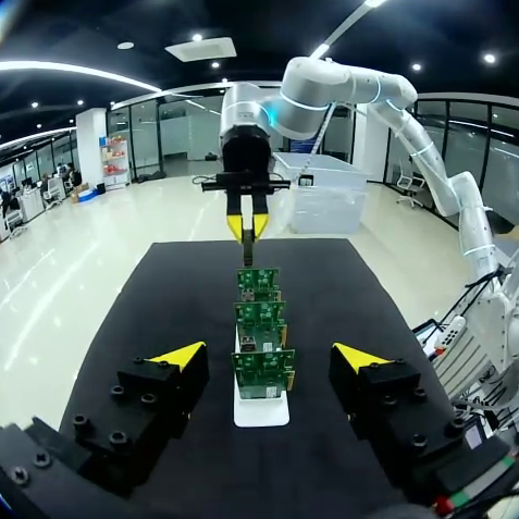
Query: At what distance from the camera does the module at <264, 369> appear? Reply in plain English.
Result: The camera is separated from the module at <264, 369> by 23.6 centimeters.
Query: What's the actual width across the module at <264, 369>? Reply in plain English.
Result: Edge to edge, the module at <264, 369> spans 6.9 centimeters.
